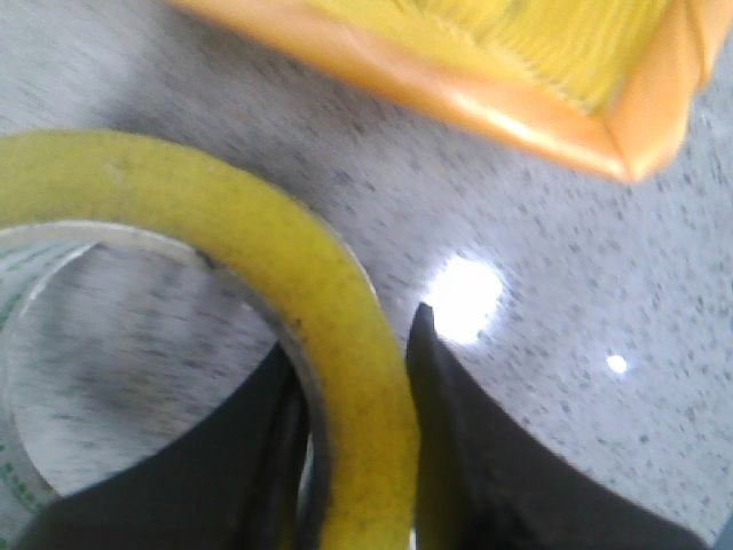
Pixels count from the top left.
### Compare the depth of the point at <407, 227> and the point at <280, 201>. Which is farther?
The point at <407, 227>.

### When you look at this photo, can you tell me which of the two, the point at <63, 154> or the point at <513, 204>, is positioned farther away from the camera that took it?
The point at <513, 204>.

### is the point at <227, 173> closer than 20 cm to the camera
Yes.

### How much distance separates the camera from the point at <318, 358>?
Approx. 9.2 cm.

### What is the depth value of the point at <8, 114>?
Approx. 18.6 cm.

